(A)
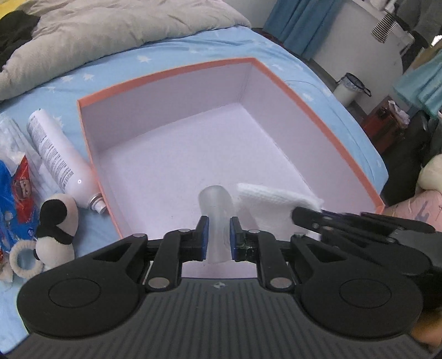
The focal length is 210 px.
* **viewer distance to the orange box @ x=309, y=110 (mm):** 291
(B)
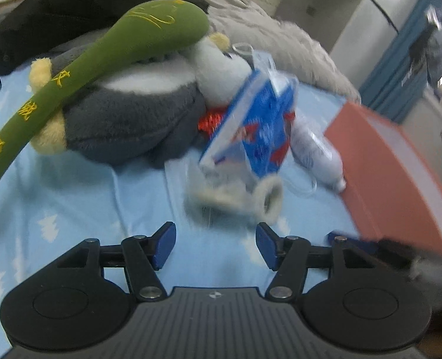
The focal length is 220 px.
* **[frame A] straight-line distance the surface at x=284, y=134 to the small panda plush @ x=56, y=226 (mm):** 382
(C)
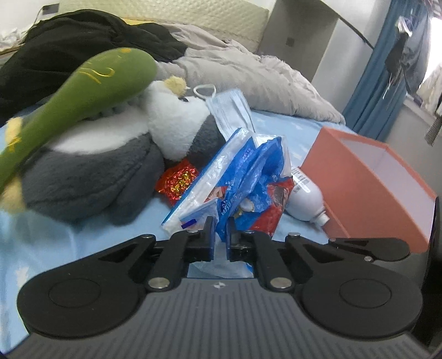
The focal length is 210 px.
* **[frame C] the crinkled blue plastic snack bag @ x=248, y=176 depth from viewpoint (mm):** 168
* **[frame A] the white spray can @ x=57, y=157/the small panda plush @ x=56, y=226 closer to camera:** small panda plush
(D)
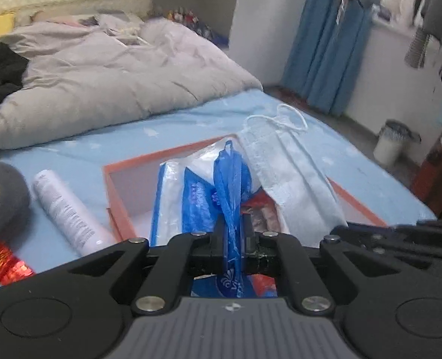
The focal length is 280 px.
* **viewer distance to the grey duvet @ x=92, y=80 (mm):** 596
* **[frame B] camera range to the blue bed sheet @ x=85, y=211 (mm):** 171
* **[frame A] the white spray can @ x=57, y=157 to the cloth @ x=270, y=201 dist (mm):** 285
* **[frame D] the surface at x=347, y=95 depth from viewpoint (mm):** 2105
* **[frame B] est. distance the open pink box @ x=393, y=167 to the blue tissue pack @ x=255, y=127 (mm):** 211
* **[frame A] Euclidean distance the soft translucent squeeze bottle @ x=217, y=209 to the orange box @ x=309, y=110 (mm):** 233
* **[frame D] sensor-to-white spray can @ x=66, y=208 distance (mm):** 384
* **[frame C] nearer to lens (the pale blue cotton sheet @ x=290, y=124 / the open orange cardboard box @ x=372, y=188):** open orange cardboard box
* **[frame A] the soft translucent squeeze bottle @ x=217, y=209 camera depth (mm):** 153
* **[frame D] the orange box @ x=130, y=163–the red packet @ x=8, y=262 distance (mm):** 252
